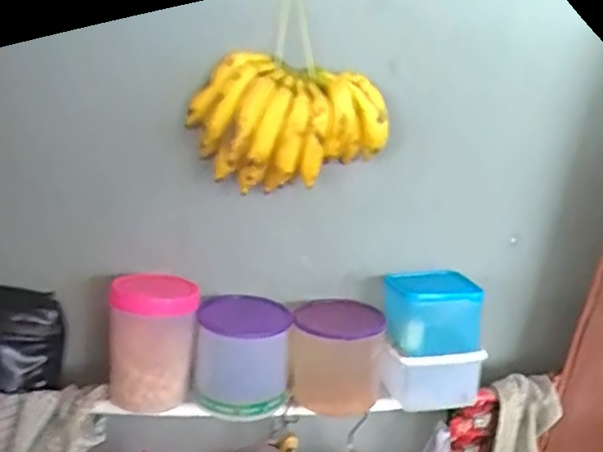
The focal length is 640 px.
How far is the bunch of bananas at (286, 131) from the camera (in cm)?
87.2
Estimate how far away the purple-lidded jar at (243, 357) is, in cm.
96.3
